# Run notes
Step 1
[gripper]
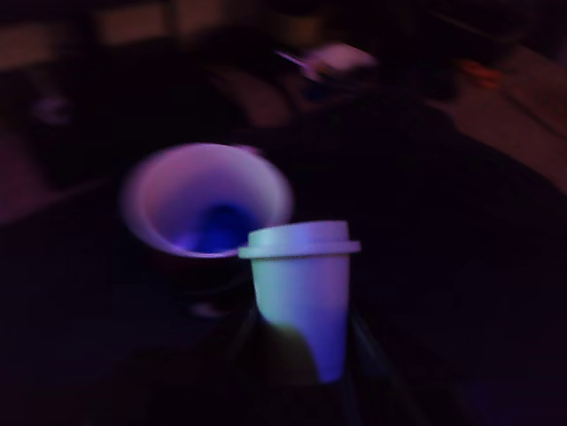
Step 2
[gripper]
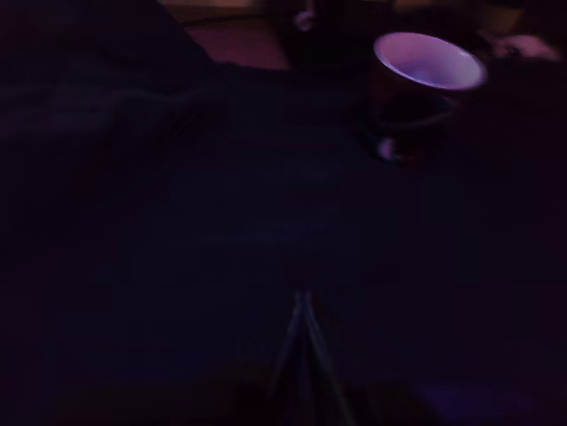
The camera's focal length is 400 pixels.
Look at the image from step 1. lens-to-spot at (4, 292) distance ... 23.8 centimeters
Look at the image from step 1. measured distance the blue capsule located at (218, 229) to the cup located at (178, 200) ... 3.2 centimeters
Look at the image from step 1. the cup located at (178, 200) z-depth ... 24.6 centimeters
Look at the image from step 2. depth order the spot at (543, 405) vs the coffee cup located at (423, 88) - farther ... The coffee cup located at (423, 88)
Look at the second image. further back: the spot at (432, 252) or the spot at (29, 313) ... The spot at (432, 252)
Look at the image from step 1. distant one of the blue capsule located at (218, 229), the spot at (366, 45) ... The spot at (366, 45)
